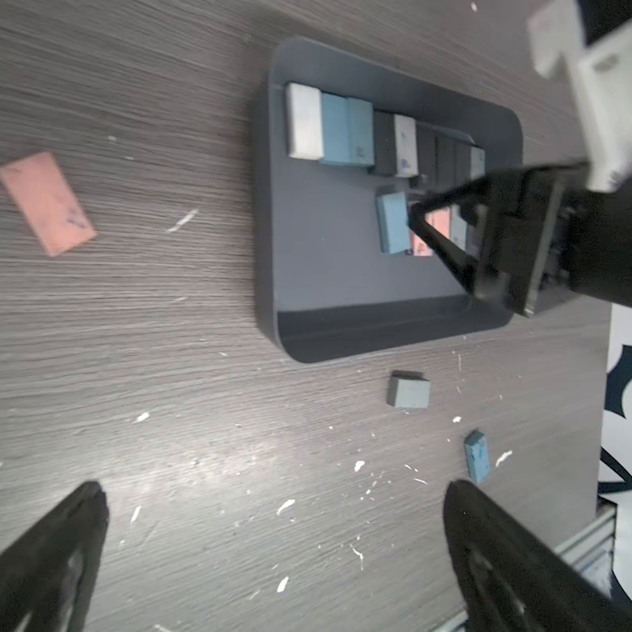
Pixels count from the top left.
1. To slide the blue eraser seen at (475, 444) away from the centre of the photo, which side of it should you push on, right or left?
Left.
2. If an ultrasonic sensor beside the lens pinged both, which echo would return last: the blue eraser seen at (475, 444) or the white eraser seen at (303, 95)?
The blue eraser.
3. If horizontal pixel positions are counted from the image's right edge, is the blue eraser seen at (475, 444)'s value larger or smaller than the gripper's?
Smaller.
